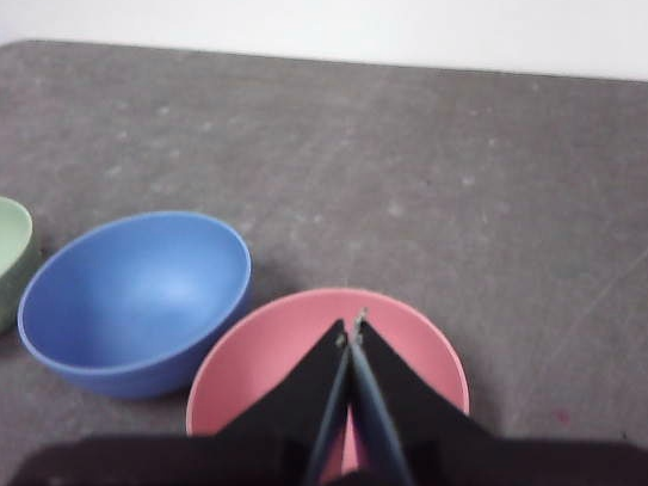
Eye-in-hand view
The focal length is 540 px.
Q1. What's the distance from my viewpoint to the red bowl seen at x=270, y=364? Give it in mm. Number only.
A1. 350

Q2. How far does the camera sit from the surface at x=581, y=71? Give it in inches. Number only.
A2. 28

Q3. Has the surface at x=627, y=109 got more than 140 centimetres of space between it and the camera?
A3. No

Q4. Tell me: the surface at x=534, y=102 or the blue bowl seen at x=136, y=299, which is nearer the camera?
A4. blue bowl seen at x=136, y=299

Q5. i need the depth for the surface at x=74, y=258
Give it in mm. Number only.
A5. 404

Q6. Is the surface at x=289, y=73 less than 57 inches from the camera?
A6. Yes

